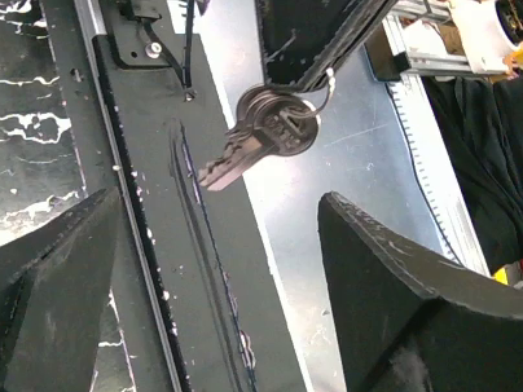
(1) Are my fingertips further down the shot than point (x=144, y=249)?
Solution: No.
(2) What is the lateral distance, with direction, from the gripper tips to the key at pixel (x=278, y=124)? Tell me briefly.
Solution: 0.017 m to the right, approximately.
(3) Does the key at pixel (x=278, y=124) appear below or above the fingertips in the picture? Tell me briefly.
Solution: In the picture, the key at pixel (x=278, y=124) is above the fingertips.
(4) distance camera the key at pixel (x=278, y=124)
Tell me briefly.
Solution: Looks like 0.139 m.
